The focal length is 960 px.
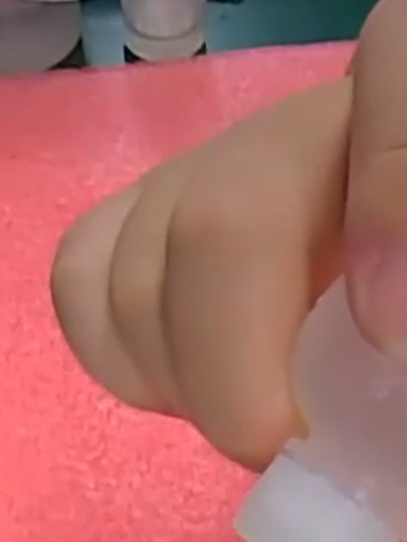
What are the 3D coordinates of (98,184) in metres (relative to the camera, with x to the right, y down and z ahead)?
(-0.038, -0.032, 0.354)

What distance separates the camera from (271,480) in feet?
0.41

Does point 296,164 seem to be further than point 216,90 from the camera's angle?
No

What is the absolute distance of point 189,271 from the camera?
0.408ft

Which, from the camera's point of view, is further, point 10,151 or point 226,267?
point 10,151

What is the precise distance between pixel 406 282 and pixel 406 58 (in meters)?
0.03

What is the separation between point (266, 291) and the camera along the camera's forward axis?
12.3 cm

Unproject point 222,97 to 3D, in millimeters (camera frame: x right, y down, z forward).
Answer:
(8, -70, 387)

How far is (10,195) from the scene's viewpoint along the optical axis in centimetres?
34.7

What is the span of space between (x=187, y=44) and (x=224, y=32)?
4.0 centimetres

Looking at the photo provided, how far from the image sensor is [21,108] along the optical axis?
37.7cm

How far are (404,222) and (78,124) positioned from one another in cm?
27.7

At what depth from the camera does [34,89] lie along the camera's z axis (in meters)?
0.38

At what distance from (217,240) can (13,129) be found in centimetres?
26.2

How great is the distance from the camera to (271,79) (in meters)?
0.39

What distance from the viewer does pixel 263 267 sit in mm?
122

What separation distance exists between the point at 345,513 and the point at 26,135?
0.906 ft

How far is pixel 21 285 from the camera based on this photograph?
1.061ft

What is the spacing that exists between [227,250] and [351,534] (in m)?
0.04

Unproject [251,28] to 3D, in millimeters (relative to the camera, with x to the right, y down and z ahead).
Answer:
(22, -113, 445)
